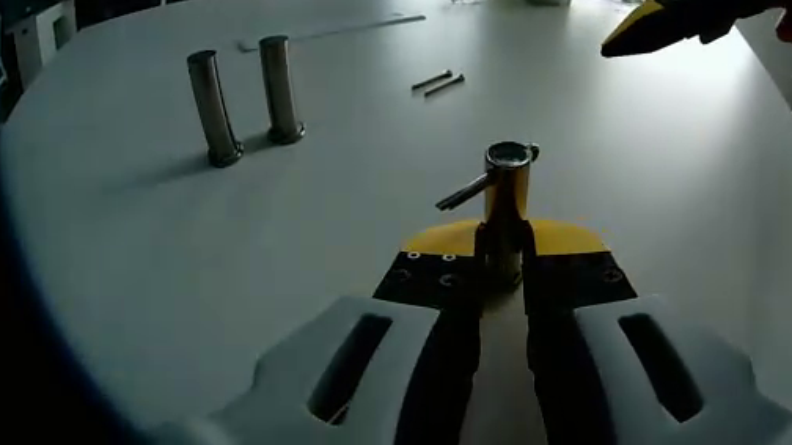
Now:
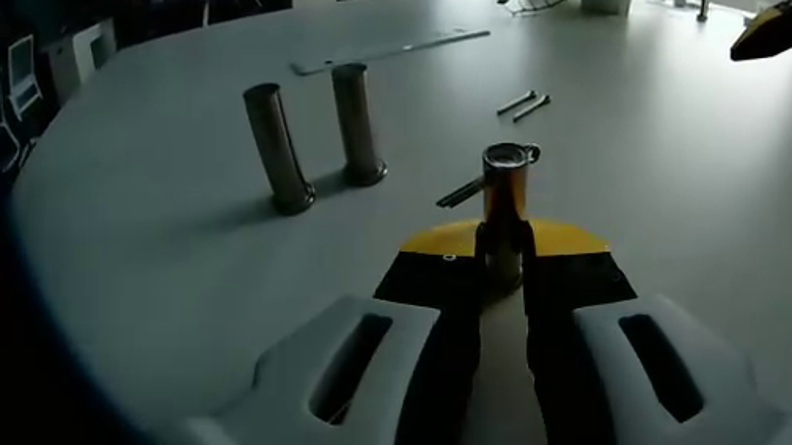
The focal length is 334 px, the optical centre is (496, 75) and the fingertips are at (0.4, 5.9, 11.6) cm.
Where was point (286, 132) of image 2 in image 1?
[219, 93]
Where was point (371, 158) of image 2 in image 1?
[291, 119]
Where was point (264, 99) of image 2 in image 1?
[204, 64]
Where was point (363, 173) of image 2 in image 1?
[284, 133]
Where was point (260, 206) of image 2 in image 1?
[197, 161]
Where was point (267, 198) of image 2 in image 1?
[204, 154]
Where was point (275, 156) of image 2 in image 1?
[211, 114]
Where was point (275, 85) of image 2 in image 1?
[213, 51]
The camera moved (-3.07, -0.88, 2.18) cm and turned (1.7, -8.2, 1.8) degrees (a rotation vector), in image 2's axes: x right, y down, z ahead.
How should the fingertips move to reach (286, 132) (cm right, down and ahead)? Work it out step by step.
Same point in image 1: (219, 93)
Lens distortion: too large to triangulate
Depth ≈ 13.3 cm
Right of the camera ≈ -9.9 cm
Down from the camera ≈ 2.7 cm
Offset = (right, down, depth) − fingertips = (-9.9, 2.7, 13.3) − (0.4, 5.9, 11.6) = (-10.3, -3.2, 1.7) cm
Is that point where the fingertips would close? no
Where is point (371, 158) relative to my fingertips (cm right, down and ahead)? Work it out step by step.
Same point in image 1: (291, 119)
Lens distortion: too large to triangulate
Depth ≈ 16.9 cm
Right of the camera ≈ -6.8 cm
Down from the camera ≈ 4.5 cm
Offset = (right, down, depth) − fingertips = (-6.8, 4.5, 16.9) − (0.4, 5.9, 11.6) = (-7.2, -1.4, 5.3) cm
Is that point where the fingertips would close? no
